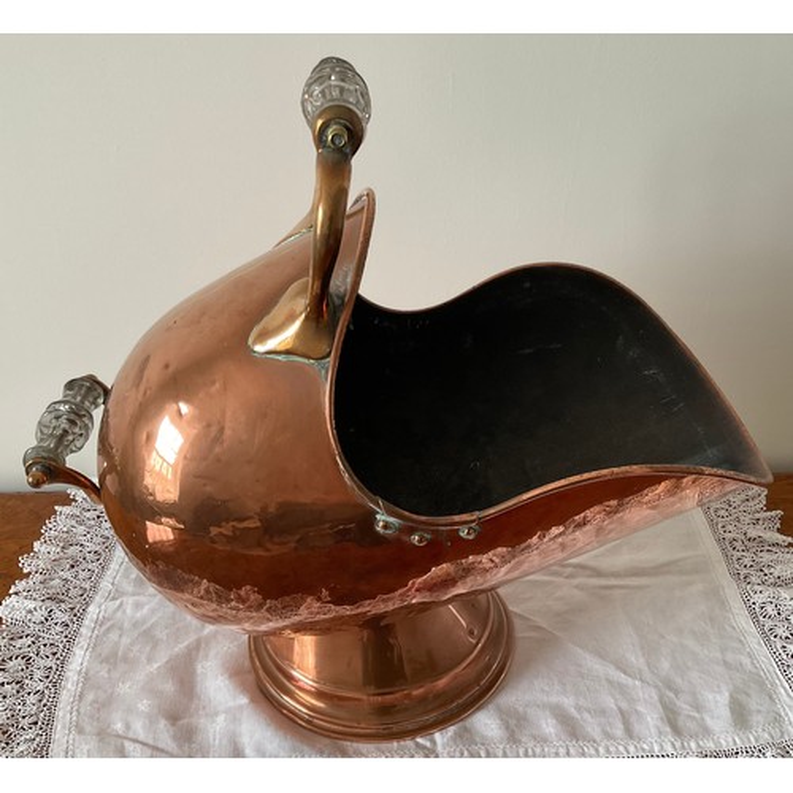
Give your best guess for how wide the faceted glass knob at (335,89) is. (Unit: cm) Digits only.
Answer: 3.6
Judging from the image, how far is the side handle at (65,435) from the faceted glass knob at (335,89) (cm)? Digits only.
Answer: 27.2
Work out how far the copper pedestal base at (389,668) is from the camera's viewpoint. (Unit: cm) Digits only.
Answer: 86.6
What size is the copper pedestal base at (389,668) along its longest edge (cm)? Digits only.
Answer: 16.6
